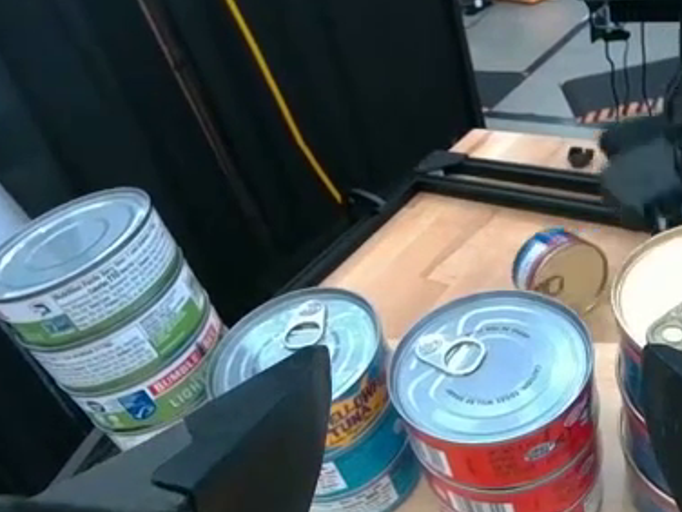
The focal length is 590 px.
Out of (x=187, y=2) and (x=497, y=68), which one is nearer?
(x=187, y=2)

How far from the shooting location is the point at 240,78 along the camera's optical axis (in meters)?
1.917

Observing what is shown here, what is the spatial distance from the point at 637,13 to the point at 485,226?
496mm

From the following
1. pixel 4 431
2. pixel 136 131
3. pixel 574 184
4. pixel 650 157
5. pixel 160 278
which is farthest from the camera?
pixel 136 131

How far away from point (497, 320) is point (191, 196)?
1683 millimetres

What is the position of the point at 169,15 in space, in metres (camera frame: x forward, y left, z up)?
(1.798, 0.485, 0.693)

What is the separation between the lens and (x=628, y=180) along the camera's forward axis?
40.6 centimetres

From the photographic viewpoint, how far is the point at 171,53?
1822 mm

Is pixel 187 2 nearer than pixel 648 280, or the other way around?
pixel 648 280

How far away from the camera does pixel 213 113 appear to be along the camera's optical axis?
1.969 metres

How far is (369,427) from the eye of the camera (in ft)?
0.884

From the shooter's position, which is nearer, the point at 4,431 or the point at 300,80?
the point at 4,431

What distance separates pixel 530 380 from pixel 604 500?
0.105 metres

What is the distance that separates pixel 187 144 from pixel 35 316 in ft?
5.434

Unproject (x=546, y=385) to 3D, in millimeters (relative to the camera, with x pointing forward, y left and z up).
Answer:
(219, -80, -51)

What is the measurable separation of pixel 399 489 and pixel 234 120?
5.980 ft

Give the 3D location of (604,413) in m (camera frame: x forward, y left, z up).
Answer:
(0.314, -0.150, -0.090)

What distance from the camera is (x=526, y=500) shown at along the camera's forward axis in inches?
8.92

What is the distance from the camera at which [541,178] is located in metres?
0.774

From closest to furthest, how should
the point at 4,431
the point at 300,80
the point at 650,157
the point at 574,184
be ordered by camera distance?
the point at 650,157 → the point at 574,184 → the point at 4,431 → the point at 300,80

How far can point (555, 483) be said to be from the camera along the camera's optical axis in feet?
0.734

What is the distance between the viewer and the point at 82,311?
27.7cm

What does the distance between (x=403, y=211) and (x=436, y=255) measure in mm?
129
